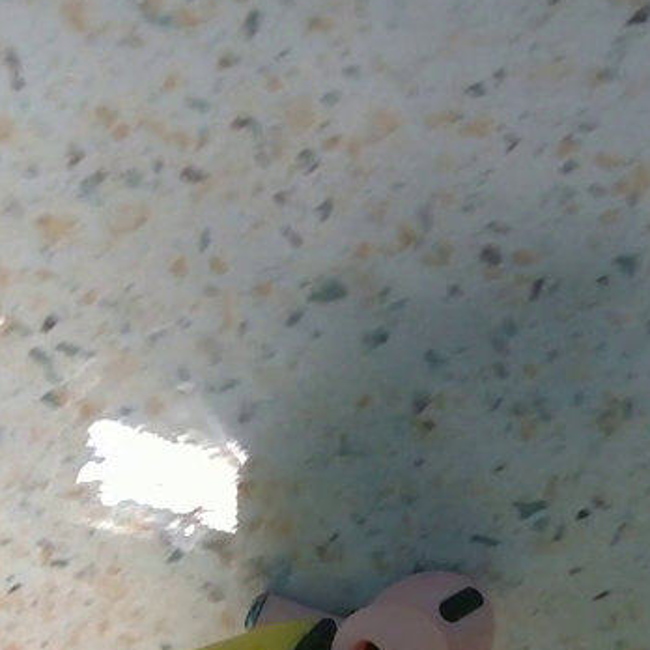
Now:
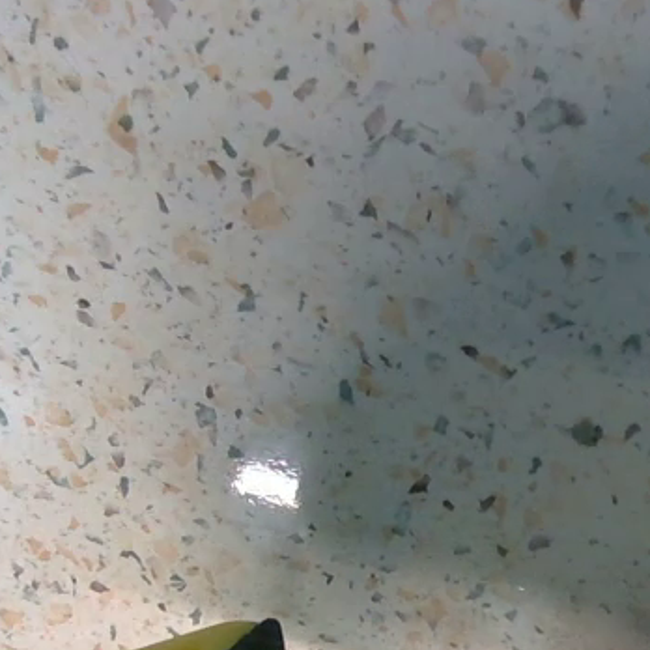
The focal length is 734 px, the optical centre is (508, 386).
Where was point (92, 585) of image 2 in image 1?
[185, 170]
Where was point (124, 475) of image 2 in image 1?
[255, 6]
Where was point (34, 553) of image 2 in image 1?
[105, 127]
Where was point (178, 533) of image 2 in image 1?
[319, 88]
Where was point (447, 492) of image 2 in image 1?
out of view
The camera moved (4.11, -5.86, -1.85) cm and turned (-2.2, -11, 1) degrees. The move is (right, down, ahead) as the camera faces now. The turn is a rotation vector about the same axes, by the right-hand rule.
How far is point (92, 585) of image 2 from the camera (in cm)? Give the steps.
Match in image 1: (185, 170)
Lens distortion: small
With the camera's turn undone = (185, 170) rotated by (2.2, 11, -1) degrees = (336, 158)
Disparity in y = 158 - 585 = -427 px
Pixels from centre = 158 - 386 = -228 px
Depth = (focal length * move down - pixels from centre * move ahead) / disparity = (734 * (-5.86) - (-228) * (-1.85)) / (-427) = (-4301.24 - 421.8) / (-427) = -4723.04 / (-427) = 11.1 cm
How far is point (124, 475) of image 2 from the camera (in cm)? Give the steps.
Match in image 1: (255, 6)
Lens distortion: small
With the camera's turn undone = (255, 6) rotated by (2.2, 11, -1) degrees = (395, -8)
Disparity in y = -8 - 475 = -483 px
Pixels from centre = -8 - 386 = -394 px
Depth = (focal length * move down - pixels from centre * move ahead) / disparity = (734 * (-5.86) - (-394) * (-1.85)) / (-483) = (-4301.24 - 728.9) / (-483) = -5030.14 / (-483) = 10.4 cm
